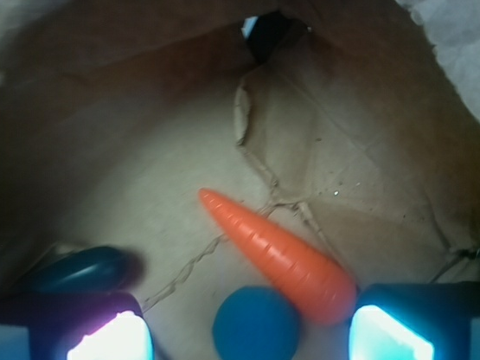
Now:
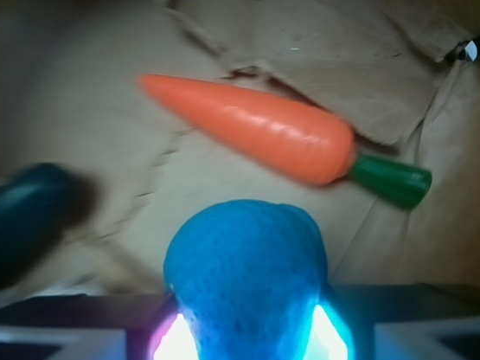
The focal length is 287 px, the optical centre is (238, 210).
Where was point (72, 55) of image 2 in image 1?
[151, 146]
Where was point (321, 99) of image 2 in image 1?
[342, 254]
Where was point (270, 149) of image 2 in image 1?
[289, 285]
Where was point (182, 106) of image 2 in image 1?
[229, 226]
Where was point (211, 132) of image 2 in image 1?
[246, 252]
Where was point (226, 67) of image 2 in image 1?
[273, 197]
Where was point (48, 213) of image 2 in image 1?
[104, 284]
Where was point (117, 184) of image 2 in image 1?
[161, 264]
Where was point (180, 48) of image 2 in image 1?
[241, 165]
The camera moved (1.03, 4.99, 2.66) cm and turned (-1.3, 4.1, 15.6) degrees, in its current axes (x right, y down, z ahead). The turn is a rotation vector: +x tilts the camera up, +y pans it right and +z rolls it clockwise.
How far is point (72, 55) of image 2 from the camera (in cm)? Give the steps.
Match in image 1: (151, 146)
Lens distortion: too large to triangulate
Depth by eye: about 12.9 cm
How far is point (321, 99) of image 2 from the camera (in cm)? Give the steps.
Match in image 1: (342, 254)
Lens distortion: small
Without the rotation = (342, 254) rotated by (1.3, -4.1, -15.6) degrees = (326, 220)
Shift in y = 220 - 99 = 121 px
Pixels from centre = 220 - 210 = 10 px
Depth = (focal length * move down - pixels from centre * move ahead) / shift = (287 * 4.99 - 10 * 2.66) / 121 = (1432.13 - 26.6) / 121 = 1405.53 / 121 = 11.6 cm
